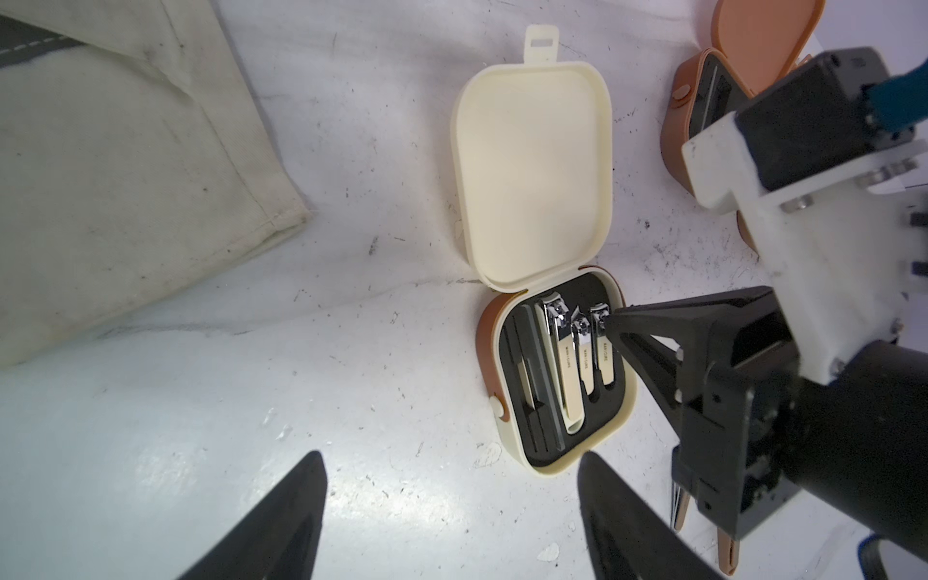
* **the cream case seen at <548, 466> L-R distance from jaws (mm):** 57 to the right
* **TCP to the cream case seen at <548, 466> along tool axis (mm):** 73
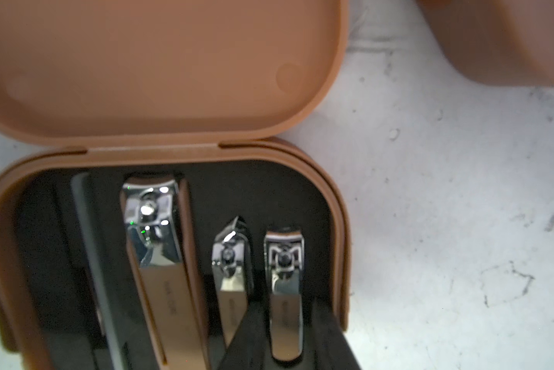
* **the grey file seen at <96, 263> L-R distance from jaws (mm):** 61 to the left
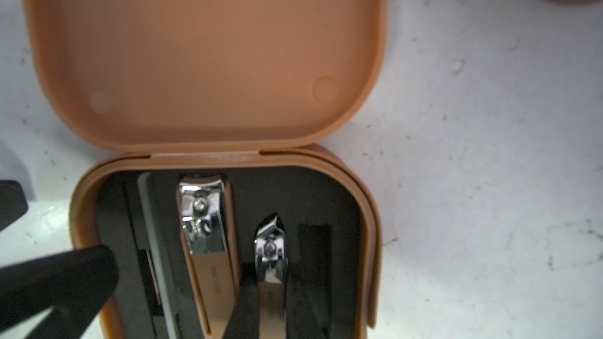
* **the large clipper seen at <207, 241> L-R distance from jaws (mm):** 23 to the left
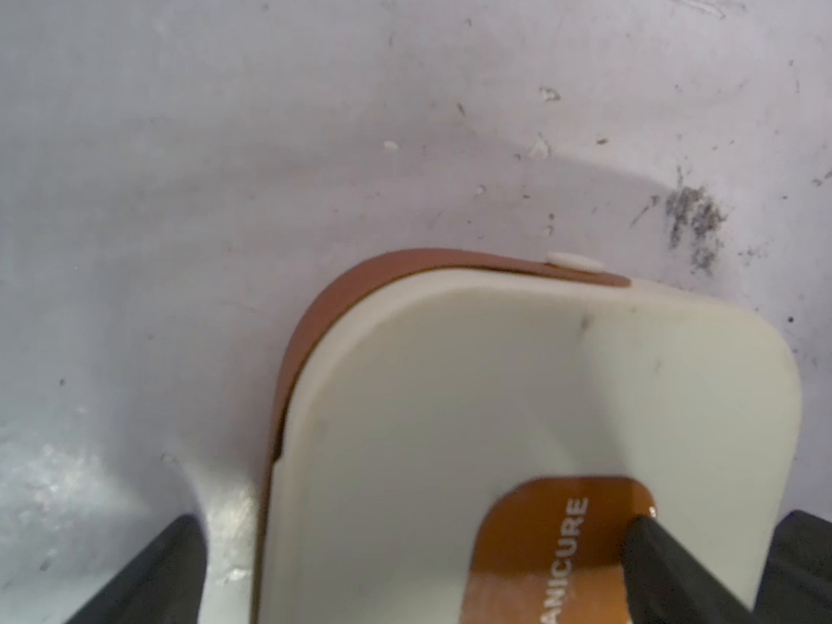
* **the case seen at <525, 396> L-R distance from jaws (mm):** 17 to the right
